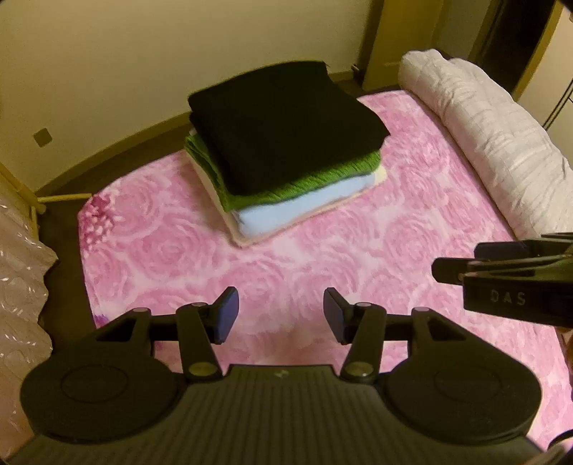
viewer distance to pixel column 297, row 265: 418 mm
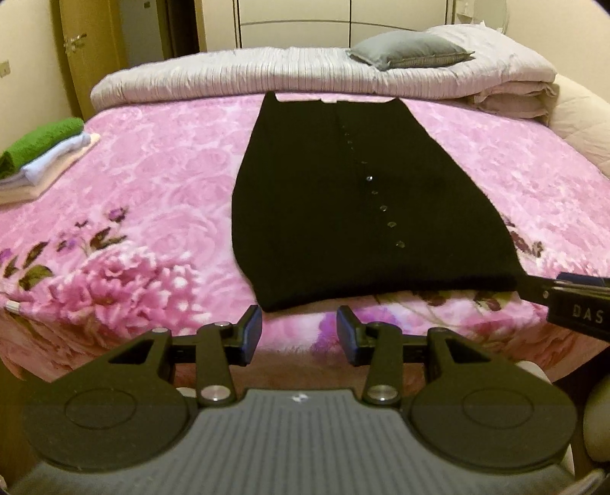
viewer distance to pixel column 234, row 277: 306 mm
